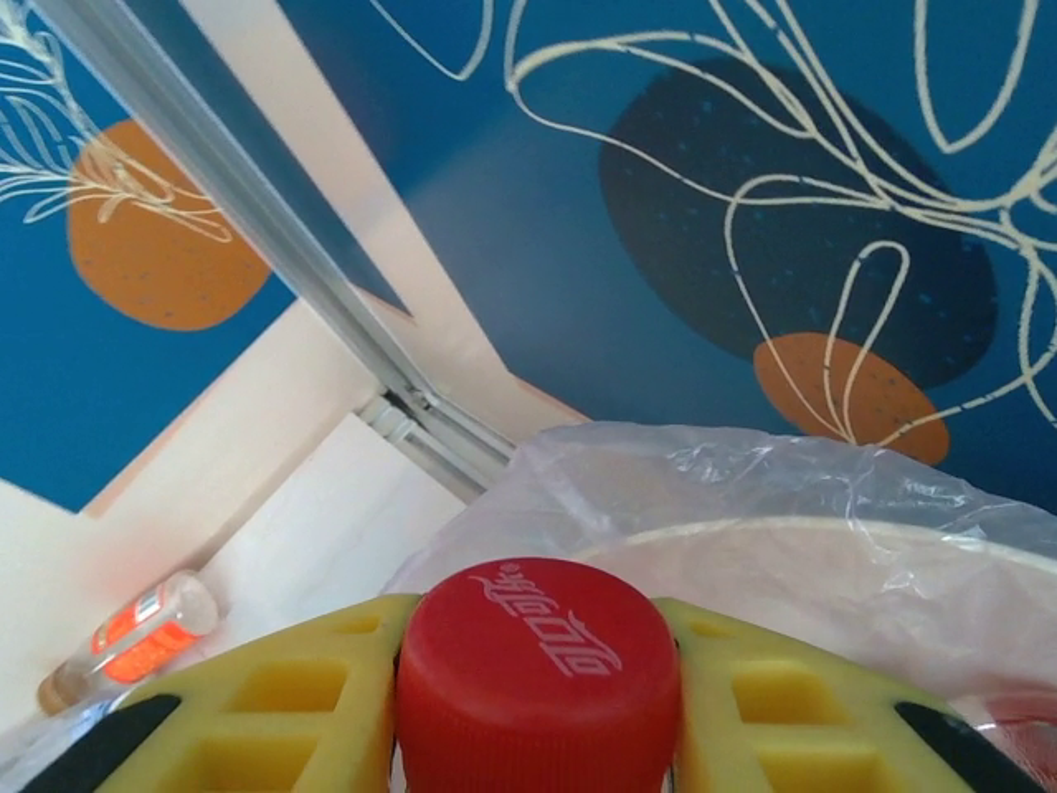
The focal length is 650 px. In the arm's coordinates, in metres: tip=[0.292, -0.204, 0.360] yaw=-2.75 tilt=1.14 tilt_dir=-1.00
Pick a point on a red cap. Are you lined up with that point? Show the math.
Red cap: pixel (537, 653)
Going straight down, the gripper lands at: (534, 628)
Gap right in the image ≈ 0.008 m
Gap up in the image ≈ -0.009 m
Image right, in the arm's axes = (cos(yaw), sin(yaw)) = (cos(-2.75), sin(-2.75)) = (-0.924, -0.382)
Image up, in the arm's axes = (-sin(yaw), cos(yaw)) = (0.382, -0.924)
Move = gap right × image right + gap up × image up = 0.008 × (-0.924, -0.382) + (-0.009) × (0.382, -0.924) = (-0.011, 0.005) m
Goal = tip + move = (0.292, -0.204) + (-0.011, 0.005) = (0.281, -0.199) m
Length of the move = √((-0.011)² + 0.005²) = 0.012 m
Lined up (within 0.02 m)? 0.012 < 0.02, so yes
